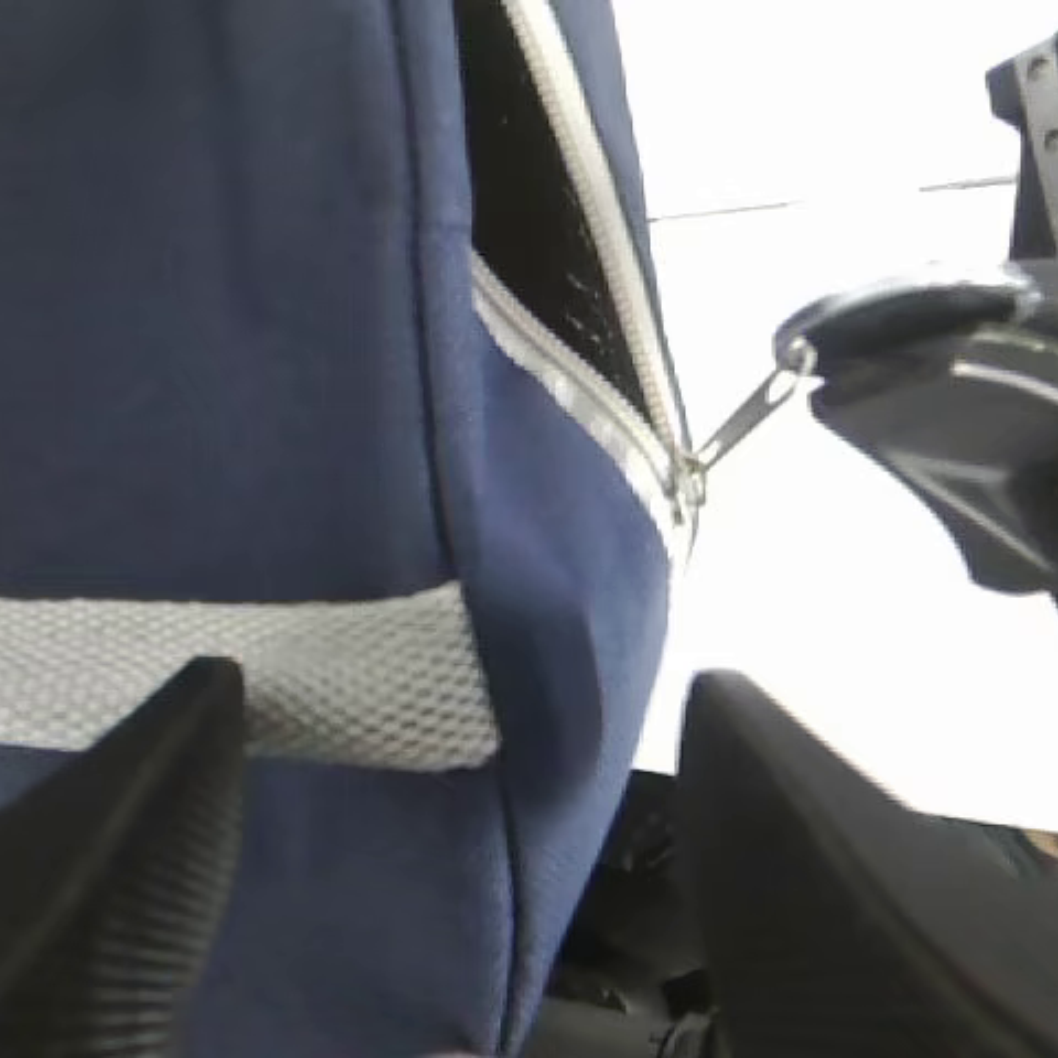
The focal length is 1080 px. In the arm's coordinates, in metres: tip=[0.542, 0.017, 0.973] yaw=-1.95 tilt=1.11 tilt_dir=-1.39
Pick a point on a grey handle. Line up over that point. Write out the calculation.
Grey handle: at (82, 664)
Spot straight below the gripper: (353, 800)
Error right in the image ≈ -0.022 m
Error up in the image ≈ 0.016 m
Image right, in the arm's axes = (cos(yaw), sin(yaw)) = (cos(-1.95), sin(-1.95)) = (-0.370, -0.929)
Image up, in the arm's axes = (-sin(yaw), cos(yaw)) = (0.929, -0.370)
Move = error right × image right + error up × image up = -0.022 × (-0.370, -0.929) + 0.016 × (0.929, -0.370) = (0.023, 0.015) m
Goal = tip + move = (0.542, 0.017) + (0.023, 0.015) = (0.565, 0.032) m
Length of the move = √(0.023² + 0.015²) = 0.027 m
Lined up already (within 0.02 m)? 0.027 ≥ 0.02, so no
